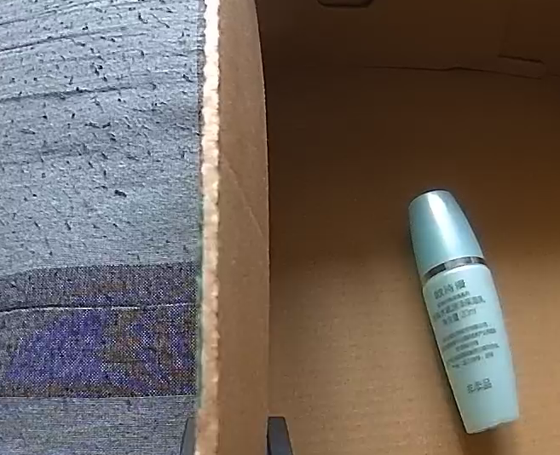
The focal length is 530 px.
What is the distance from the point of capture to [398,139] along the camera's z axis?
23.5 cm

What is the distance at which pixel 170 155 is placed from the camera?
0.753 ft

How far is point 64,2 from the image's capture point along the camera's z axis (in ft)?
0.98

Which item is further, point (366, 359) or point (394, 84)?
point (394, 84)

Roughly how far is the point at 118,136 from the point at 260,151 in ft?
0.42

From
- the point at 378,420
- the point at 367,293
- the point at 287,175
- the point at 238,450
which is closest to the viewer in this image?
the point at 238,450

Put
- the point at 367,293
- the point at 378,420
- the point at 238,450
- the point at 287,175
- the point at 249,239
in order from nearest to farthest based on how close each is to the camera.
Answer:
the point at 238,450 → the point at 249,239 → the point at 378,420 → the point at 367,293 → the point at 287,175

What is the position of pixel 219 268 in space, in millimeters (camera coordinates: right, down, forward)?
(-9, 6, 78)

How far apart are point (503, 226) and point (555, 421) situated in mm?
85

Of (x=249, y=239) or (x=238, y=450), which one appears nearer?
(x=238, y=450)

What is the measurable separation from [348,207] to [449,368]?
3.09 inches

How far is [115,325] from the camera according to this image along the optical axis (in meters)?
0.19

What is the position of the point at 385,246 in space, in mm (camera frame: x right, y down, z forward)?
(42, 7, 206)

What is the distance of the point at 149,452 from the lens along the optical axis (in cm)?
16.2

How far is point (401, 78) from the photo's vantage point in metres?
0.26

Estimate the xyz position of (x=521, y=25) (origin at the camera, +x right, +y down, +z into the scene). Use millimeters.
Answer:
(125, -107, 237)

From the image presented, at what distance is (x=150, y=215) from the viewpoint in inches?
8.37

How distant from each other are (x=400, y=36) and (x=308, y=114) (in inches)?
2.53

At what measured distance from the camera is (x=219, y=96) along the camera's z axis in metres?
0.10

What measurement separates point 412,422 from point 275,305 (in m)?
0.07

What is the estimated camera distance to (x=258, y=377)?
0.318ft

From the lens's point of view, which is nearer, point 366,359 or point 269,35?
point 366,359

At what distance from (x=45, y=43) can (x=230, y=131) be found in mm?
237
